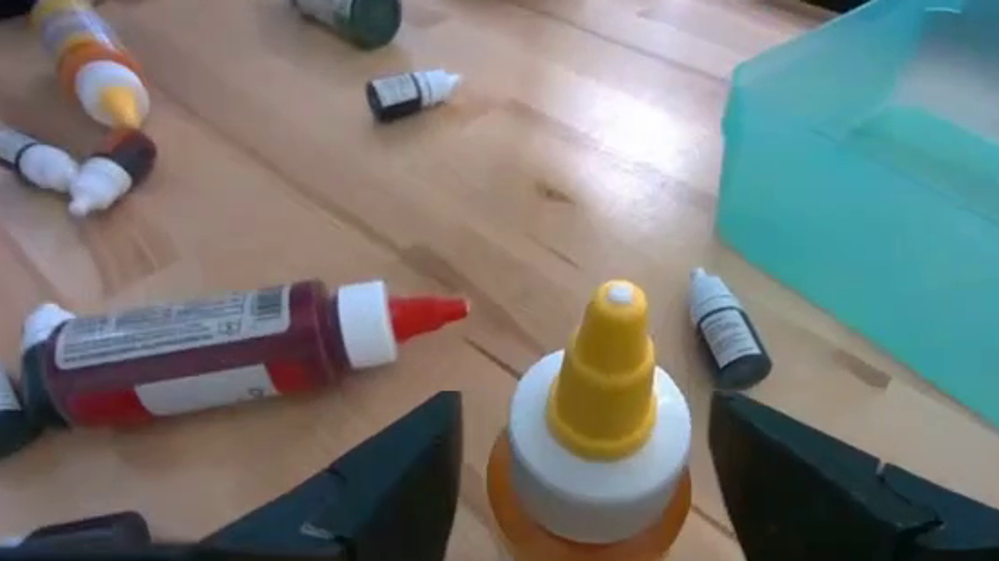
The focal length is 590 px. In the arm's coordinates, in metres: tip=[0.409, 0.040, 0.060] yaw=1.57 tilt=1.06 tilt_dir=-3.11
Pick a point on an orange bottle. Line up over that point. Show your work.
Orange bottle: pixel (589, 480)
Spot straight below the gripper: (595, 559)
Error right in the picture: about -0.004 m
Error up in the picture: about -0.020 m (measured parallel to the ground, though from here the point appears above the landing spot)
Picture right, in the arm's axes = (cos(yaw), sin(yaw)) = (cos(1.57), sin(1.57)) = (0.001, 1.000)
Picture up, in the arm's axes = (-sin(yaw), cos(yaw)) = (-1.000, 0.001)
Move = error right * picture right + error up * picture up = -0.004 * (0.001, 1.000) + (-0.020) * (-1.000, 0.001) = (0.020, -0.004) m
Target = tip + move = (0.409, 0.040) + (0.020, -0.004) = (0.429, 0.036) m
Distance to move = sqrt(0.020^2 + (-0.004)^2) = 0.02040 m
Lined up before moving (within 0.02 m)? 0.02040 >= 0.02, so no
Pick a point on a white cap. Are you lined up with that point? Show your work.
White cap: pixel (362, 299)
Spot straight below the gripper: (595, 559)
Error right in the picture: about -0.072 m
Error up in the picture: about 0.072 m
Picture right, in the arm's axes = (cos(yaw), sin(yaw)) = (cos(1.57), sin(1.57)) = (0.001, 1.000)
Picture up, in the arm's axes = (-sin(yaw), cos(yaw)) = (-1.000, 0.001)
Move = error right * picture right + error up * picture up = -0.072 * (0.001, 1.000) + 0.072 * (-1.000, 0.001) = (-0.072, -0.072) m
Target = tip + move = (0.409, 0.040) + (-0.072, -0.072) = (0.337, -0.032) m
Distance to move = sqrt((-0.072)^2 + (-0.072)^2) = 0.102 m
Lined up (within 0.02 m)? 0.102 >= 0.02, so no
